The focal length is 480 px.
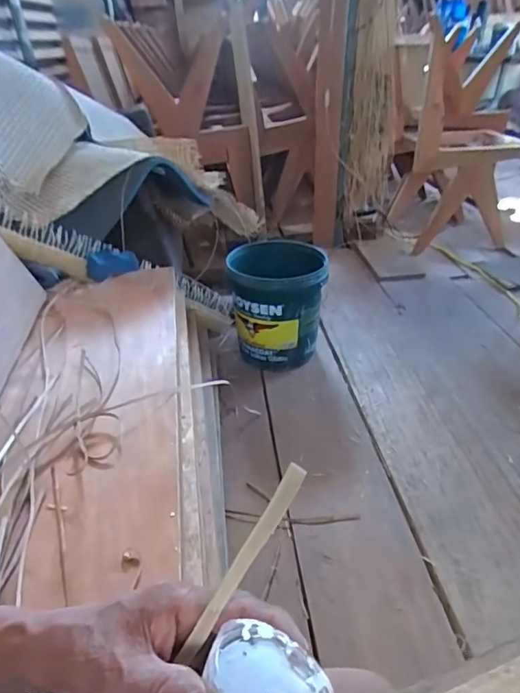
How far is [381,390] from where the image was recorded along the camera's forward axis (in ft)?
4.776

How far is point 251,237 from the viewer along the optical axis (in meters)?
2.036

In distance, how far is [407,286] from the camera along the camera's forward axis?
6.914ft

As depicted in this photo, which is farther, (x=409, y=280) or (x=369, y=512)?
(x=409, y=280)

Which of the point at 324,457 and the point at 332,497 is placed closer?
the point at 332,497

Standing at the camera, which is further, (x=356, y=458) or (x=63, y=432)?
(x=356, y=458)

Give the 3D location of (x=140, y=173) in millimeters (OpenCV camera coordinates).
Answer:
(-334, -480, 1477)

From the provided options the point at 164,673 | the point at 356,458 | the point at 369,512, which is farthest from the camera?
the point at 356,458

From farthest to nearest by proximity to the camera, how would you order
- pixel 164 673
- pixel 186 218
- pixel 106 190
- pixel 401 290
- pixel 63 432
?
pixel 401 290
pixel 186 218
pixel 106 190
pixel 63 432
pixel 164 673

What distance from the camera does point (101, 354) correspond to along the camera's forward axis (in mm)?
1083

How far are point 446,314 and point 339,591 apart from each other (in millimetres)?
1270

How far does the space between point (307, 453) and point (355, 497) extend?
0.602ft

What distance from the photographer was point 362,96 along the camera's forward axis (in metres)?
2.567

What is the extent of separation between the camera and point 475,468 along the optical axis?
3.749 feet

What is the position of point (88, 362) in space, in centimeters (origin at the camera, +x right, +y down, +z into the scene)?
(-35.4, 4.1, 102.8)

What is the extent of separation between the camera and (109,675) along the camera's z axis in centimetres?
21.3

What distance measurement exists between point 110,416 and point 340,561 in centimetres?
55.4

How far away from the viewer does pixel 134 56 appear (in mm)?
2244

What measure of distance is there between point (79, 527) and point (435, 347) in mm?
1358

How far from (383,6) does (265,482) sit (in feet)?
7.018

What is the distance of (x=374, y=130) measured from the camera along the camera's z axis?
2545mm

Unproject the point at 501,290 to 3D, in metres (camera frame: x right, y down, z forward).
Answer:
(1.013, -0.222, 2.029)

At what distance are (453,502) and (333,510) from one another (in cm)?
28.2
